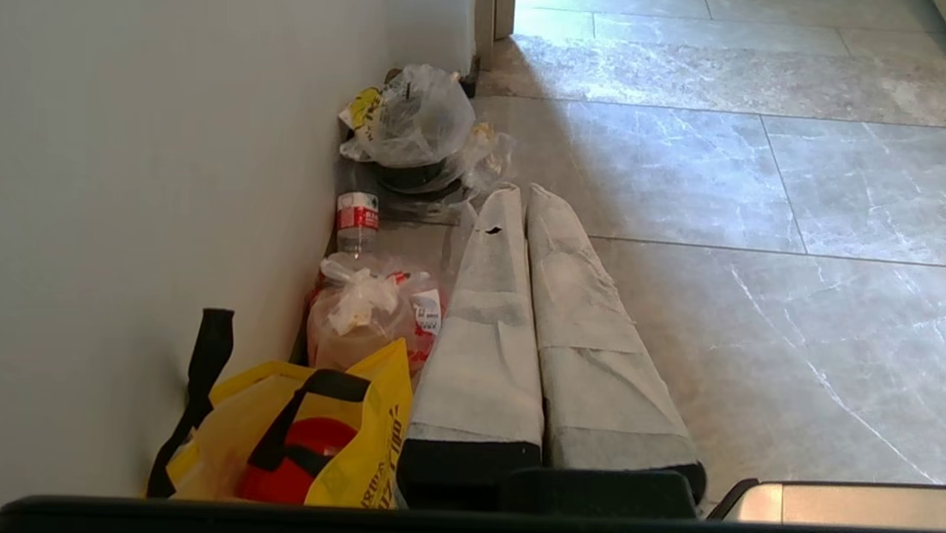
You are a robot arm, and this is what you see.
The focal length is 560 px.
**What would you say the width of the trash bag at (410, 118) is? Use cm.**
20.8 centimetres

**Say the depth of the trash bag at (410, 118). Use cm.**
85.3 centimetres

